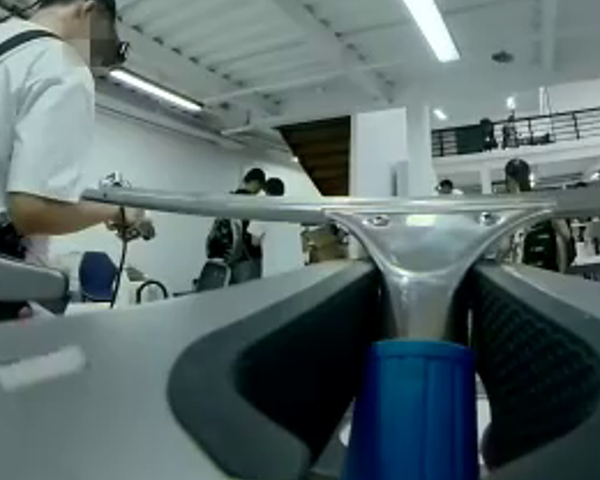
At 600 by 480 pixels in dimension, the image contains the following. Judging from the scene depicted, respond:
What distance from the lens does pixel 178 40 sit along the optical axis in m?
3.143

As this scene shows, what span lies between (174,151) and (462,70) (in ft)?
13.877

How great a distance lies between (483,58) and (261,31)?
2.262 m

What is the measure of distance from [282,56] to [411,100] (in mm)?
1561

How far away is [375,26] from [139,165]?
3.803m

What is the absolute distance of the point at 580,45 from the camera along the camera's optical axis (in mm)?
2255

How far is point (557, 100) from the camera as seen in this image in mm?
4427

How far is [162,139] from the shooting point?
514.1 centimetres

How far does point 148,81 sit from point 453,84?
10.908ft

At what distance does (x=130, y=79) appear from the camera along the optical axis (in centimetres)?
334.4

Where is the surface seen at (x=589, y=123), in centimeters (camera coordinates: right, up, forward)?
(479.4, 161.8, 431.0)

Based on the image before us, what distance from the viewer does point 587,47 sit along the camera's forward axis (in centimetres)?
228.2

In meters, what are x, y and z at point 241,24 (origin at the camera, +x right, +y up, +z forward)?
(-0.626, 1.779, 2.744)

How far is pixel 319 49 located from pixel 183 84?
1.814m

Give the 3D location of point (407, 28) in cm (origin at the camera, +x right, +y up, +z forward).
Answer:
(83.1, 175.0, 248.1)

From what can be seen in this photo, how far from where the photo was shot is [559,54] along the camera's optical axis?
2.502 metres

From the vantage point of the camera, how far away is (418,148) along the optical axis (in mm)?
3653

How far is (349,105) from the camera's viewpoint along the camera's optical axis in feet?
13.204
